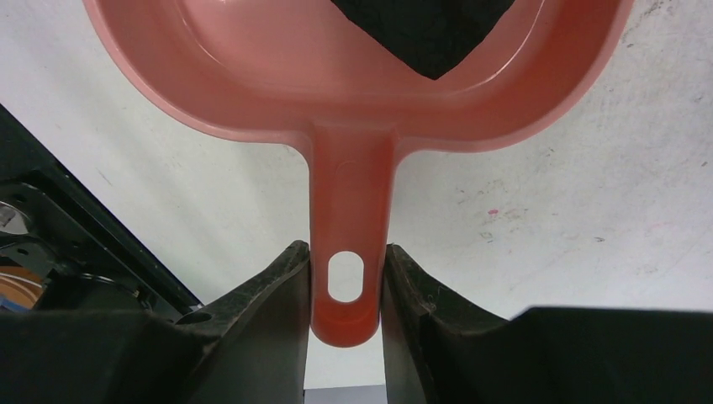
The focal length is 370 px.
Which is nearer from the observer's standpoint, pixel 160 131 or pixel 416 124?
pixel 416 124

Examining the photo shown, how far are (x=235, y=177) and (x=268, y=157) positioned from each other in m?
0.024

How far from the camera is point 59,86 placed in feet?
0.511

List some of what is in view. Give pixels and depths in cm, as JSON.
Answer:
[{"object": "pink dustpan", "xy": [253, 93], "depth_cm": 12.8}, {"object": "black paper scrap", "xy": [425, 34], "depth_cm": 10.4}]

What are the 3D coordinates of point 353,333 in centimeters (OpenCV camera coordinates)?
(0.0, 4.8, 13.3)

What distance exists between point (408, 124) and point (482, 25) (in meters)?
0.034

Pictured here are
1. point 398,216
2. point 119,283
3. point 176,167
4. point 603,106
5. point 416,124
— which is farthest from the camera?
point 119,283

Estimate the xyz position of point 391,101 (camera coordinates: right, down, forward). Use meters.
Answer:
(0.014, -0.036, 0.131)

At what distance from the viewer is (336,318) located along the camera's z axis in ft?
0.436

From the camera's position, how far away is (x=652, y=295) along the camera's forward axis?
0.262 metres

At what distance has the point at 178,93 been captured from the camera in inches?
4.32

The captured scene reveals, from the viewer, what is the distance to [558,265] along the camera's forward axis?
0.240 m

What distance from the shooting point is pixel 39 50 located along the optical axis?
0.145 meters

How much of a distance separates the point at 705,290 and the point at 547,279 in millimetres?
117

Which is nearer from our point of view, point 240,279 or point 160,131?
point 160,131

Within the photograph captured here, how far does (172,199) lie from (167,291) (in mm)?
98

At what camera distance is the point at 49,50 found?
0.474ft

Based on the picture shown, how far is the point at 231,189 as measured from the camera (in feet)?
0.646
